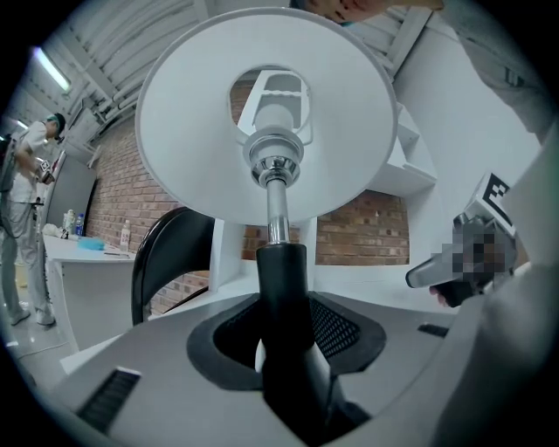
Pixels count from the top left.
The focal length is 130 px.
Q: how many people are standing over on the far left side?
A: there is one person standing on the far left.
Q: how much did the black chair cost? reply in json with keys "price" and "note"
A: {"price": null, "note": "can't tell the price from a photo"}
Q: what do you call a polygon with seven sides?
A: a heptagon
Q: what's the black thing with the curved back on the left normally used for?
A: sitting on
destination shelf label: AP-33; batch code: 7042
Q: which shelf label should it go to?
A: it should go to shelf AP-33.
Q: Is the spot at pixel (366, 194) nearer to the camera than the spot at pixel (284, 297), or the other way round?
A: the spot at pixel (284, 297)
